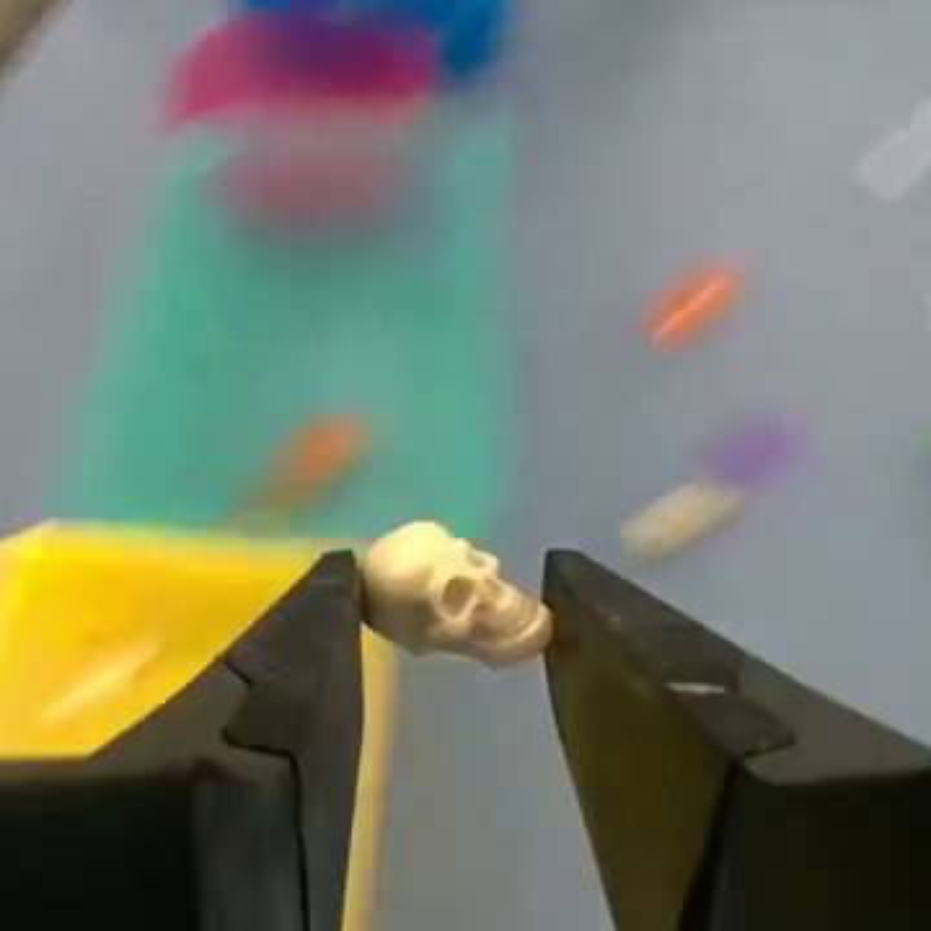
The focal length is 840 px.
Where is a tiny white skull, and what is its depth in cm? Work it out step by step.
Location: (448, 601)
Endpoints: (364, 556), (541, 652)
Size in pixels = sqrt((541 - 364)^2 + (652 - 556)^2) = 201 px
Actual size ≈ 2.4 cm
Distance from the camera = focal length * actual size / size in pixels = 840 * 2.4 / 201 = 10.0 cm
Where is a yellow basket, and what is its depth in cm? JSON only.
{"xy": [104, 645], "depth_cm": 27.9}
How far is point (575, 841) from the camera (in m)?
0.24
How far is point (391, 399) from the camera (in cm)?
33.5
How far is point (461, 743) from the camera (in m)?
0.26
